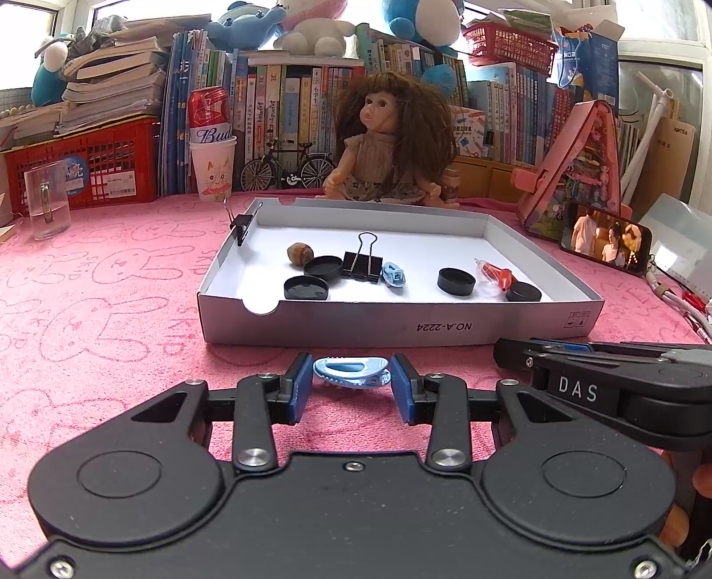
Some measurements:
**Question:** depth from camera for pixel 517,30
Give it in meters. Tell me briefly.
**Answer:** Roughly 0.495 metres.

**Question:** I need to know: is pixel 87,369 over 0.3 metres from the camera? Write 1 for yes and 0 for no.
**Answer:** 0

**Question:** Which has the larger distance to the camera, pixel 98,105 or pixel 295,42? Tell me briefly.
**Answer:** It's pixel 295,42.

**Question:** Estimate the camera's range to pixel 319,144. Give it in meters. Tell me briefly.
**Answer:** Maybe 0.563 metres.

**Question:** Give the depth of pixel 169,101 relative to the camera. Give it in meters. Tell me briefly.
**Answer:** It's roughly 0.437 metres from the lens.

